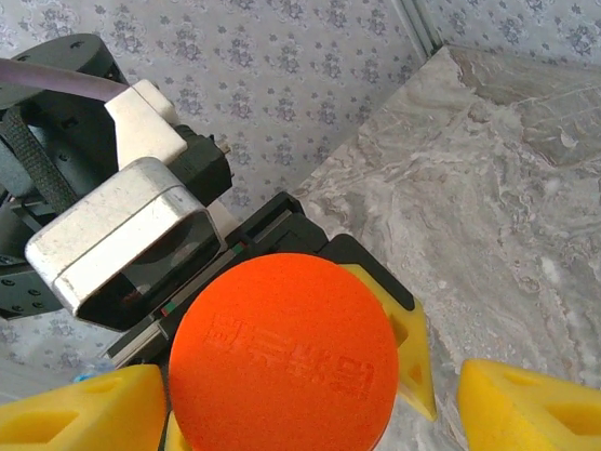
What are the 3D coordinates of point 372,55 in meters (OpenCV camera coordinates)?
(0.137, -0.323, 0.796)

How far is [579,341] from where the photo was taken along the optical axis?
0.38 m

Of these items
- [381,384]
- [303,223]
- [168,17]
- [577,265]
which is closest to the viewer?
[381,384]

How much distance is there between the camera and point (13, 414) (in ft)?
0.23

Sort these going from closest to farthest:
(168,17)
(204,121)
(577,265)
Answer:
(577,265) < (168,17) < (204,121)

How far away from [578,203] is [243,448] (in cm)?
49.6

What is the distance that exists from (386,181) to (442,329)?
0.866 ft

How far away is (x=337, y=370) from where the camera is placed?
0.09 meters

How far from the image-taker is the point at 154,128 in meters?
0.13

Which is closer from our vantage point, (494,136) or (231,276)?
(231,276)

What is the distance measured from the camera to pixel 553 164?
19.77 inches

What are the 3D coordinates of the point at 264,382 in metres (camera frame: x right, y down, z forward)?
(-0.007, 0.032, 0.087)

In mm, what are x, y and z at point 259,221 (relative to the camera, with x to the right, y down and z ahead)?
(-17, -2, 176)

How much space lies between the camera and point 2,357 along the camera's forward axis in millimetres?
759

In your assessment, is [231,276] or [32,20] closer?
[231,276]

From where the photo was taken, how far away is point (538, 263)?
0.45 metres

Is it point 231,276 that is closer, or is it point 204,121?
point 231,276

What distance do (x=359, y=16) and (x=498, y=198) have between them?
1.426ft

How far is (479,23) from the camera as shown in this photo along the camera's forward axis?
67.7 centimetres

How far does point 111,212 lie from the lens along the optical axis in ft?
0.35

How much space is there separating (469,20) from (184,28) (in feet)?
1.52

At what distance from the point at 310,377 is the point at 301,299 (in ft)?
0.06

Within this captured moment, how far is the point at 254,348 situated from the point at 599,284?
1.416ft
